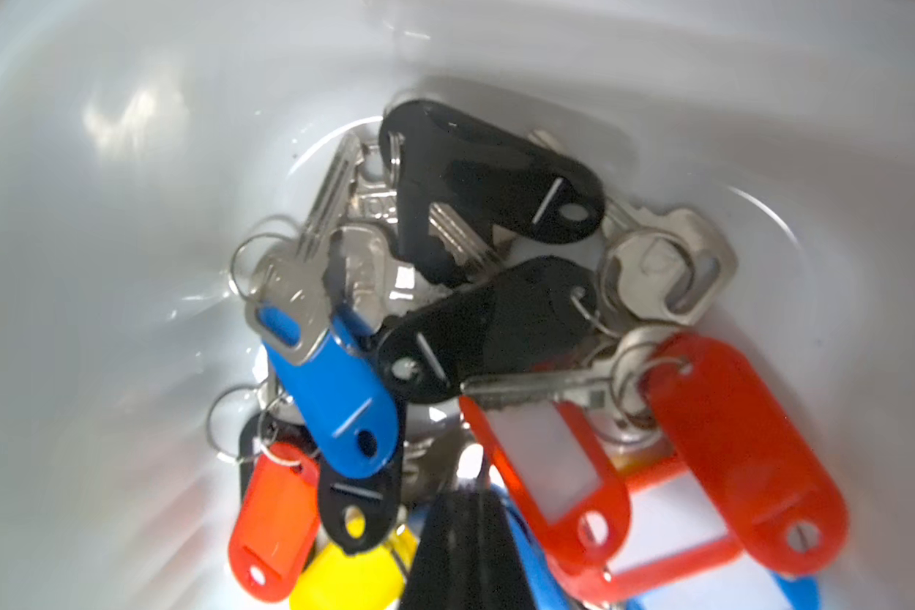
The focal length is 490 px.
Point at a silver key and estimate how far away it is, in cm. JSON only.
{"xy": [388, 290], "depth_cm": 11.6}
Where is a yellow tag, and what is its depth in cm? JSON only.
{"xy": [344, 592], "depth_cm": 13.0}
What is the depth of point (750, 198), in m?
0.106
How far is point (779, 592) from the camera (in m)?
0.107
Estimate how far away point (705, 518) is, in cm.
11.0
